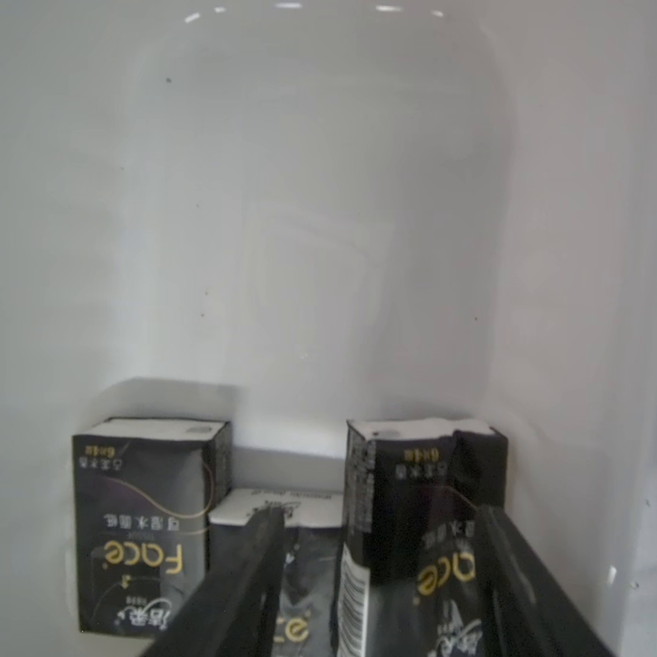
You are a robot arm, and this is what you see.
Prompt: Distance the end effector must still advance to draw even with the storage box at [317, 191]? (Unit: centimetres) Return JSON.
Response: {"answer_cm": 7.7}

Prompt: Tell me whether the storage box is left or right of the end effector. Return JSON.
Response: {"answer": "left"}

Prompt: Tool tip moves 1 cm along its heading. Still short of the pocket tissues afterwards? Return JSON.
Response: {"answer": true}

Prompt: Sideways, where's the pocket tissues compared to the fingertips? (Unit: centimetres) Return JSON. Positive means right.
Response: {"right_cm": -7.5}

